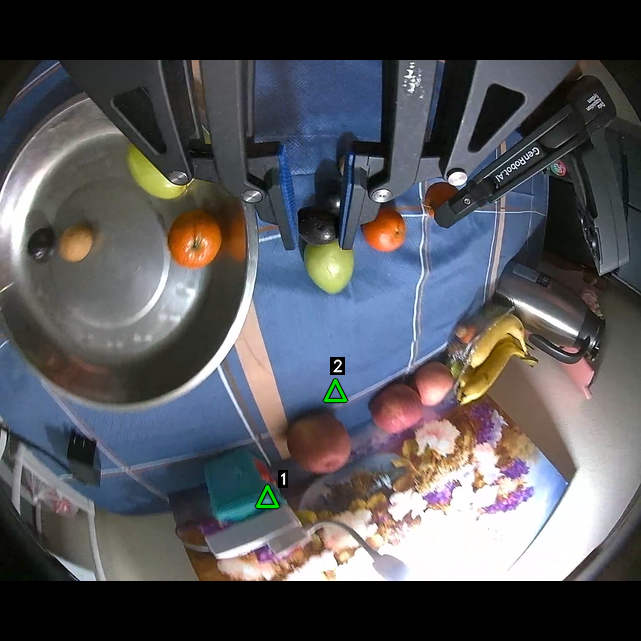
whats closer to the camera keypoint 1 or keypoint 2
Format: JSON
{"estimate": "keypoint 1"}
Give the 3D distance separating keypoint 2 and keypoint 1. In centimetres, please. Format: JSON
{"estimate_cm": 15.5}
